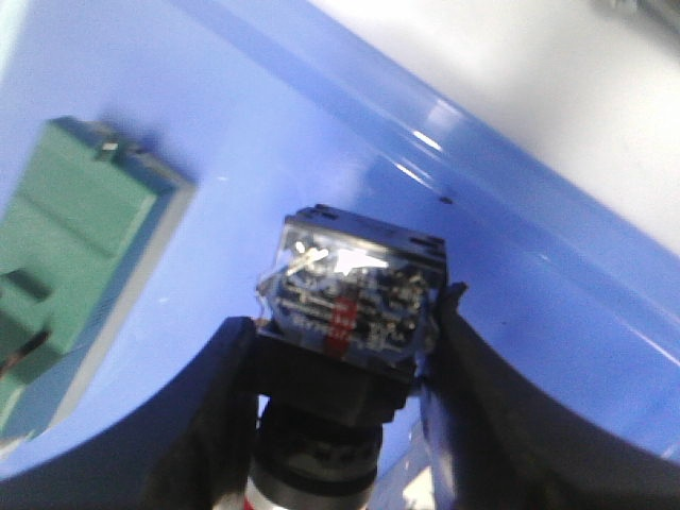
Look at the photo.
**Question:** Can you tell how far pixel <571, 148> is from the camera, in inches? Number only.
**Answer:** 6.6

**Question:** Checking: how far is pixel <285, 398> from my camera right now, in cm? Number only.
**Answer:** 10.8

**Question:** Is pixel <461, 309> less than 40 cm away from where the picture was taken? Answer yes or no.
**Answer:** yes

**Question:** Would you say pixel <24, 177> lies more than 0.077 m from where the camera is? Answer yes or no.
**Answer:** yes

